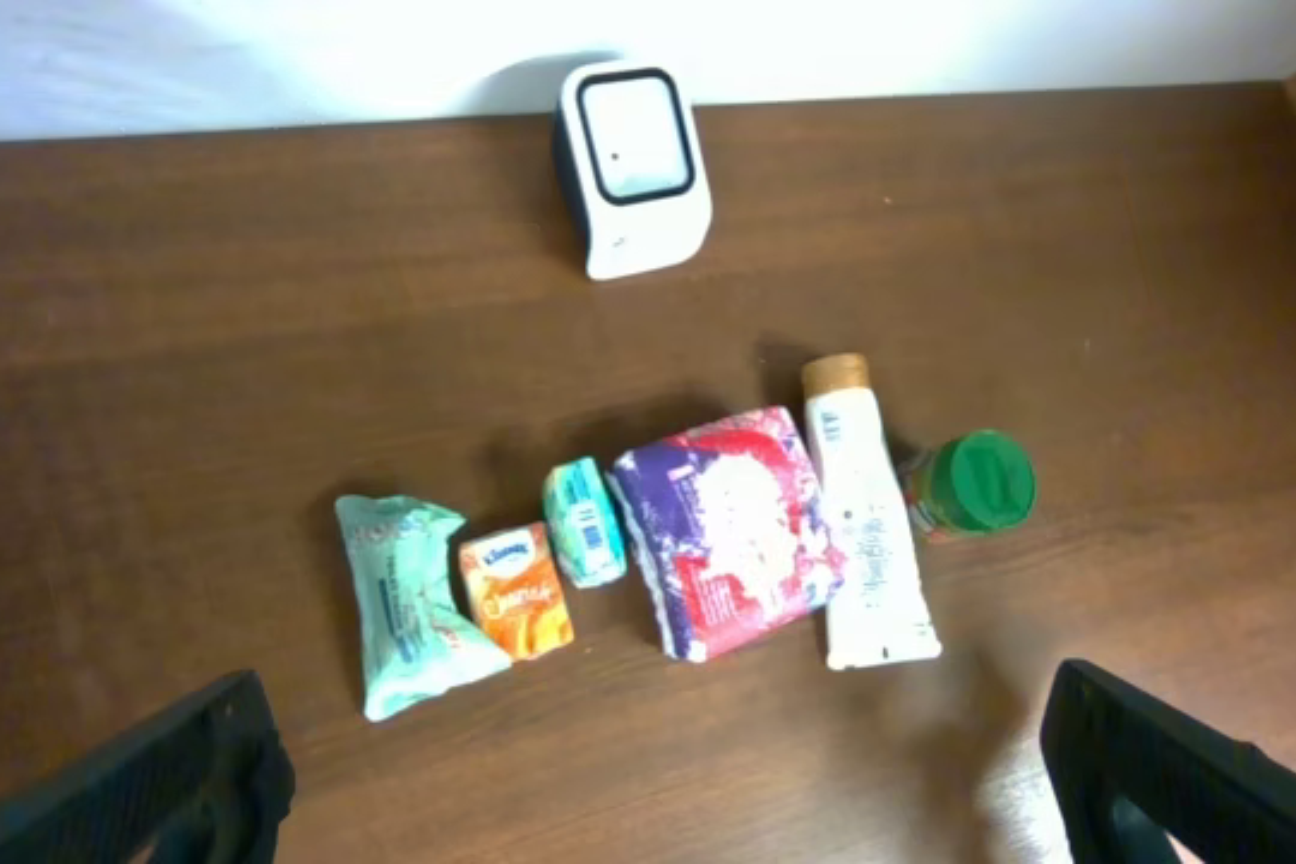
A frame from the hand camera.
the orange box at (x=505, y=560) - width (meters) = 0.052
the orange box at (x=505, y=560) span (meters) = 0.076
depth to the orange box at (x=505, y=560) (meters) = 0.472
